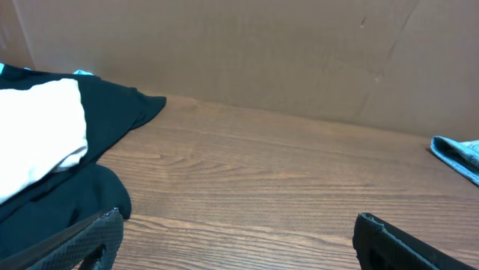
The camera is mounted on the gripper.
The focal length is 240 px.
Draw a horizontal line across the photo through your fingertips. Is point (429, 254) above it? no
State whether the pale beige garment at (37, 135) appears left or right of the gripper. left
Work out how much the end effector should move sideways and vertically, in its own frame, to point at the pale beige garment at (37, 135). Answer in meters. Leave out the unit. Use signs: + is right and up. (-0.264, -0.065)
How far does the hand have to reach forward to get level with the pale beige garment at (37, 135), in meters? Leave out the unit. 0.210
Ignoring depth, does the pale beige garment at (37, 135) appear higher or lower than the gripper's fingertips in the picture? higher
